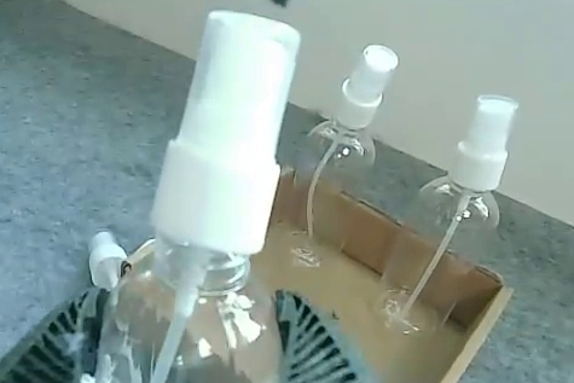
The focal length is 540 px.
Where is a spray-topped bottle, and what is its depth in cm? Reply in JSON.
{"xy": [335, 161], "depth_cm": 30.8}
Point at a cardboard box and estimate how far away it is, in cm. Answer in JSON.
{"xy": [418, 367], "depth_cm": 29.8}
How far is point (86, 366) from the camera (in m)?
0.10
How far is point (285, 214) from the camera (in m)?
0.38
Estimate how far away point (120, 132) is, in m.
0.46
